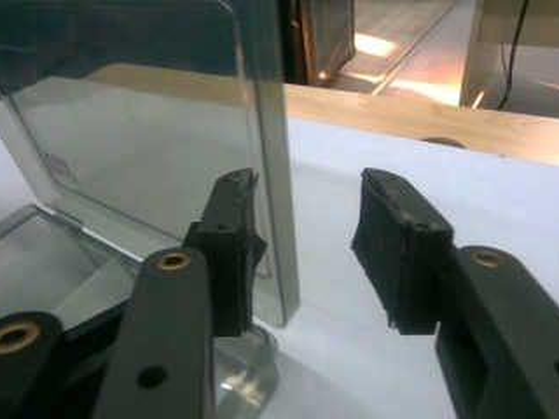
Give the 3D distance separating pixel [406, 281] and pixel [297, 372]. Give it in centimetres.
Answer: About 12.2 centimetres.
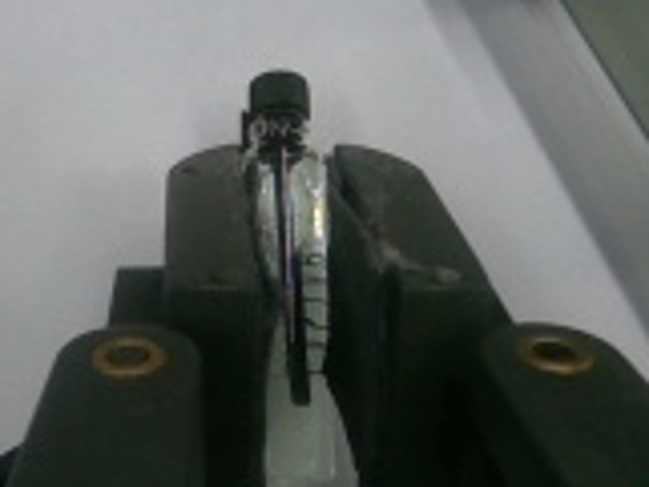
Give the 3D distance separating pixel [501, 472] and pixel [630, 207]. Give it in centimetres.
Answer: About 7.0 centimetres.
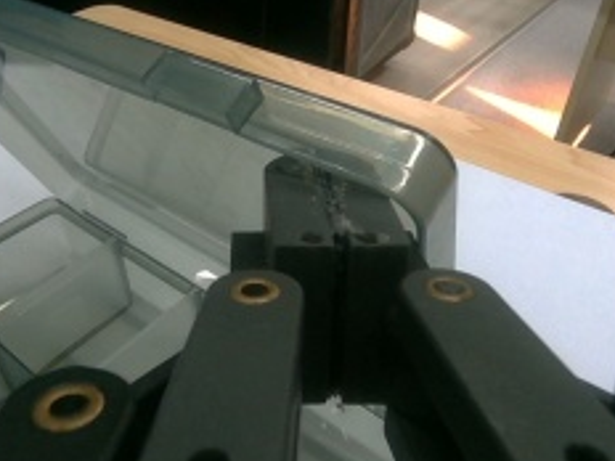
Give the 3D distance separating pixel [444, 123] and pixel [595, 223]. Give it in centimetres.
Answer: About 15.8 centimetres.
